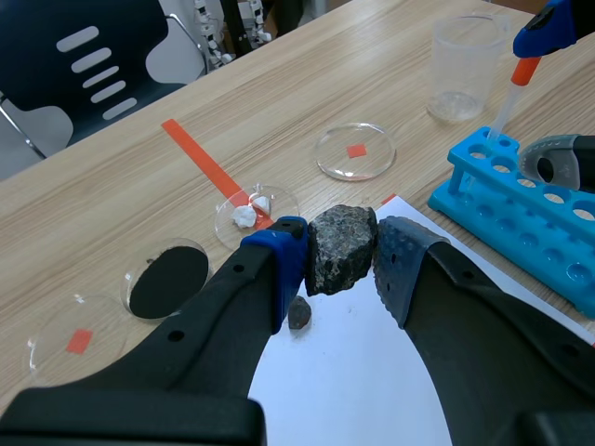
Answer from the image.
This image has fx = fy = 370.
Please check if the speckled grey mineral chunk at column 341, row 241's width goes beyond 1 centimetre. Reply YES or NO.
YES.
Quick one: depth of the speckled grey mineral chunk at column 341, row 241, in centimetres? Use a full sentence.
Measured from the camera, the speckled grey mineral chunk at column 341, row 241 is 13.4 centimetres away.
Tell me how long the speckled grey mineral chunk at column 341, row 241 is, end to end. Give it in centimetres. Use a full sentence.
The longest measurement of the speckled grey mineral chunk at column 341, row 241 is around 3.4 centimetres.
